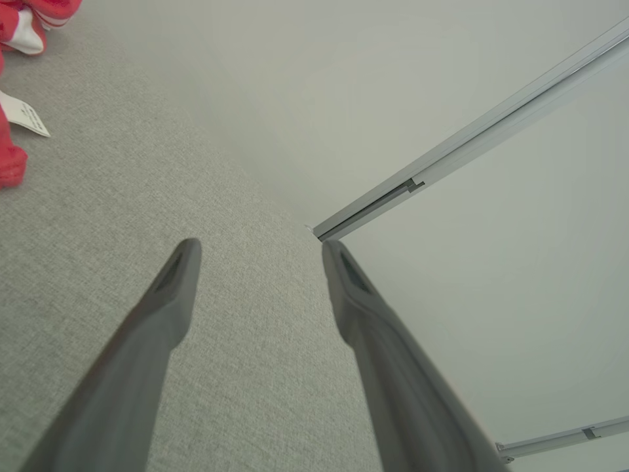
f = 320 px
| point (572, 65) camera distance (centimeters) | 59.5 |
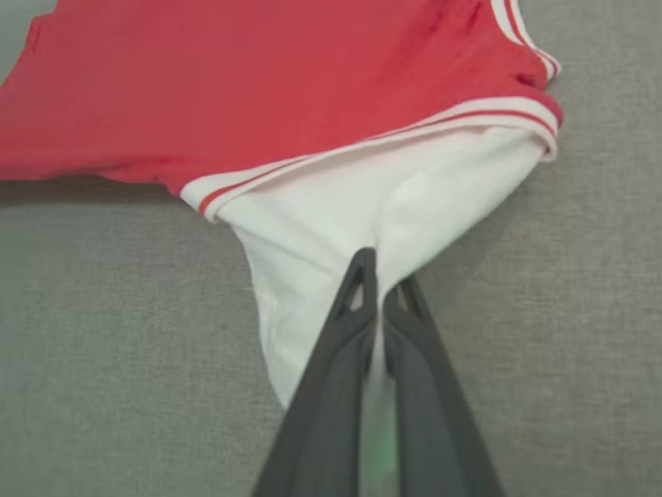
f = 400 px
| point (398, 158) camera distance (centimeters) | 17.1 |
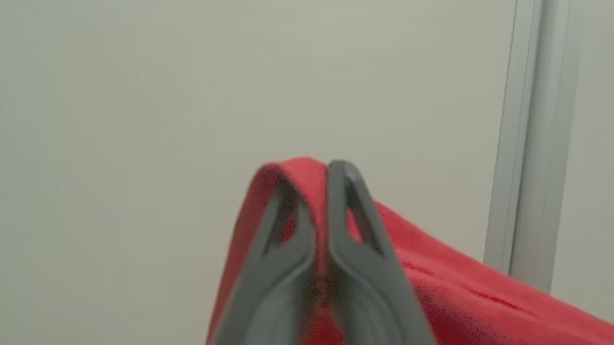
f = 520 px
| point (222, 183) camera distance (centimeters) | 40.9 |
